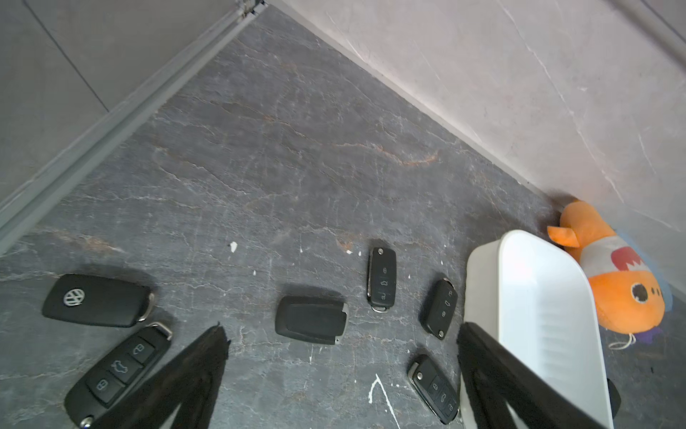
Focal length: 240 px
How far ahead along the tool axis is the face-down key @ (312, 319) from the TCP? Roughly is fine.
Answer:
10 centimeters more.
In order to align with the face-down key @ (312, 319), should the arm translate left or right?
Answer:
From what I can see, left.
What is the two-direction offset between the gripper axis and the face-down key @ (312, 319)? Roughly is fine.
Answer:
Go 3 centimeters left and 12 centimeters down.
